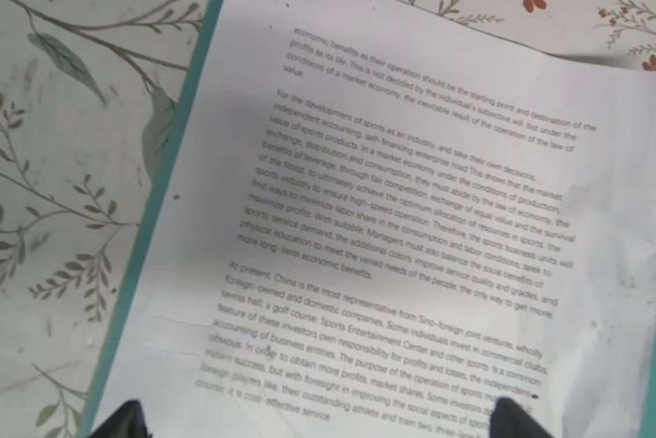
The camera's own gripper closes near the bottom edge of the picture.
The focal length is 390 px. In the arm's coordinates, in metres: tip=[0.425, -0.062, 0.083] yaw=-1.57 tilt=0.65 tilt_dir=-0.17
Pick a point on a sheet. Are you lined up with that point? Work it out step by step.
Sheet: pixel (407, 251)
Going straight down, the gripper lands at: (291, 362)
Offset right in the picture ≈ 0.051 m
Offset up in the picture ≈ 0.042 m
Picture right, in the arm's axes = (cos(yaw), sin(yaw)) = (cos(-1.57), sin(-1.57)) = (0.001, -1.000)
Picture up, in the arm's axes = (-sin(yaw), cos(yaw)) = (1.000, 0.001)
Move = offset right × picture right + offset up × picture up = 0.051 × (0.001, -1.000) + 0.042 × (1.000, 0.001) = (0.042, -0.051) m
New position = tip + move = (0.425, -0.062) + (0.042, -0.051) = (0.467, -0.113) m
Distance to move = √(0.042² + (-0.051)²) = 0.066 m
Lined up (within 0.02 m)? 0.066 ≥ 0.02, so no
